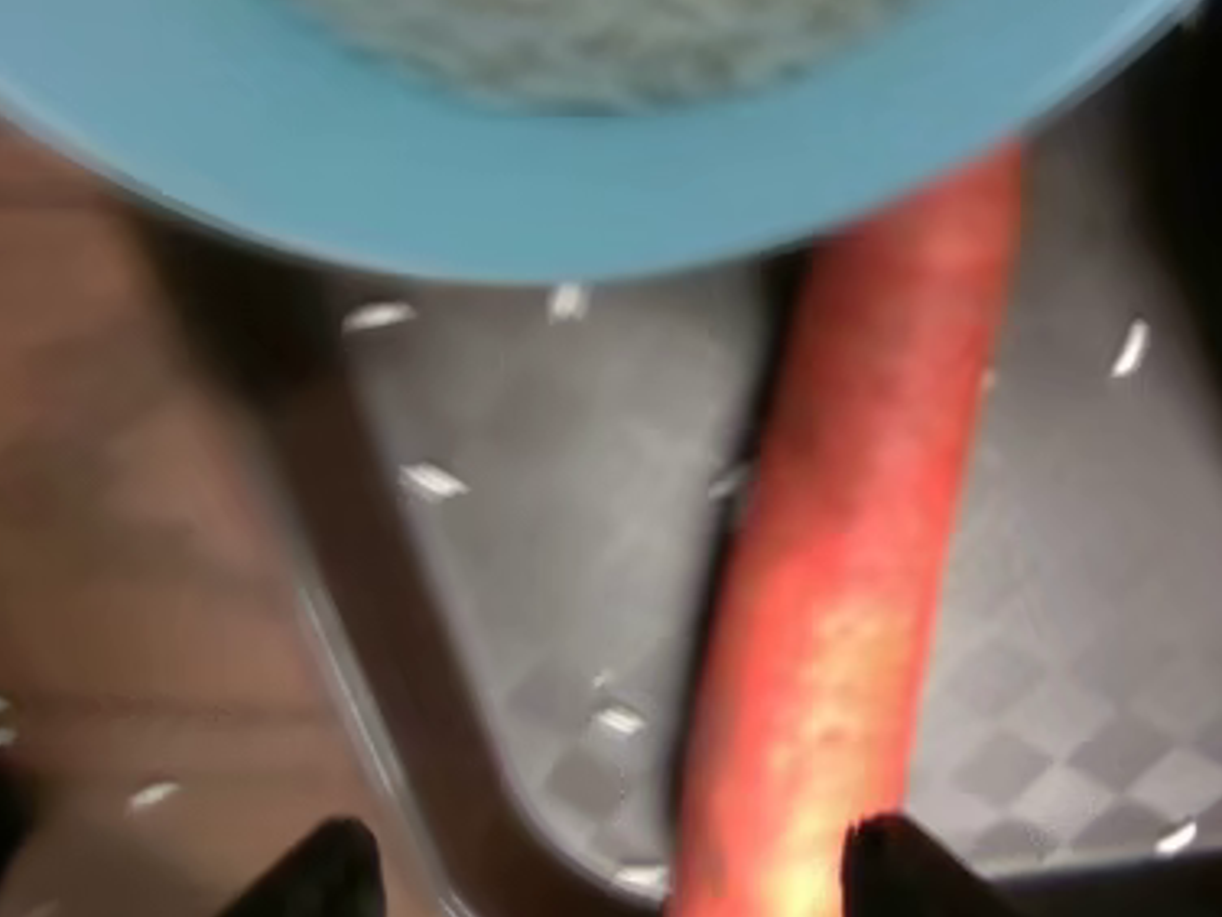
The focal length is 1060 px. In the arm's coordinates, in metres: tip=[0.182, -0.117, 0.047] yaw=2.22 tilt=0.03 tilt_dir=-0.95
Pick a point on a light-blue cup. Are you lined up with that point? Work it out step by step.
Light-blue cup: at (8, 17)
Going straight down, the gripper lands at: (617, 569)
Offset right in the image ≈ -0.046 m
Offset up in the image ≈ 0.070 m
Image right, in the arm's axes = (cos(yaw), sin(yaw)) = (cos(2.22), sin(2.22)) = (-0.605, 0.797)
Image up, in the arm's axes = (-sin(yaw), cos(yaw)) = (-0.797, -0.605)
Move = offset right * image right + offset up * image up = -0.046 * (-0.605, 0.797) + 0.070 * (-0.797, -0.605) = (-0.028, -0.079) m
Target = tip + move = (0.182, -0.117) + (-0.028, -0.079) = (0.154, -0.196) m
Length of the move = sqrt((-0.028)^2 + (-0.079)^2) = 0.084 m
Lined up (within 0.02 m)? 0.084 >= 0.02, so no
